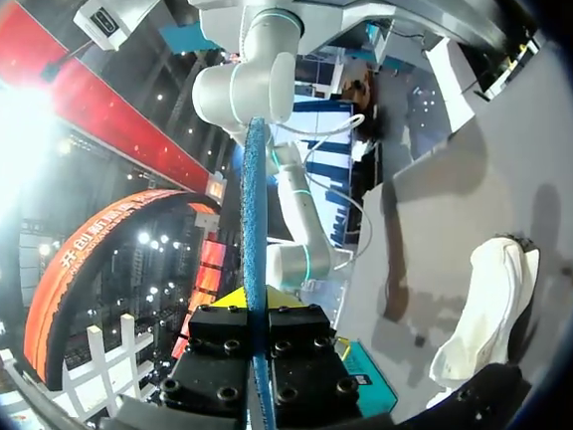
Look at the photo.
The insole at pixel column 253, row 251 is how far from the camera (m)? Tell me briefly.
Approximately 0.09 metres.
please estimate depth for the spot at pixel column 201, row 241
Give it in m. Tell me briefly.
The spot at pixel column 201, row 241 sits about 7.38 metres away.
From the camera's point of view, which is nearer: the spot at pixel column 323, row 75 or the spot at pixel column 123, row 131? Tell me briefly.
That would be the spot at pixel column 123, row 131.
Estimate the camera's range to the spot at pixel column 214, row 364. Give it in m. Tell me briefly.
Around 0.06 metres.
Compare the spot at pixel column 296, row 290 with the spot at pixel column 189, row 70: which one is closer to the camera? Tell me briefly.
The spot at pixel column 296, row 290 is in front.
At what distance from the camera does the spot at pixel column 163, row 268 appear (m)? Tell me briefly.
That's 5.99 metres.
